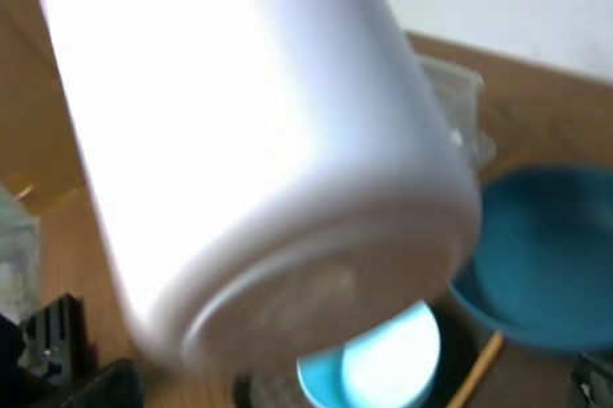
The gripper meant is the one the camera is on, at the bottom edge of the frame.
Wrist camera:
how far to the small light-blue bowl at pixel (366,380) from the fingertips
Approximately 29.8 cm.
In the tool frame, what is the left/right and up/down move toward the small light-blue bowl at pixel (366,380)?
Right 1.7 cm, down 20.0 cm.
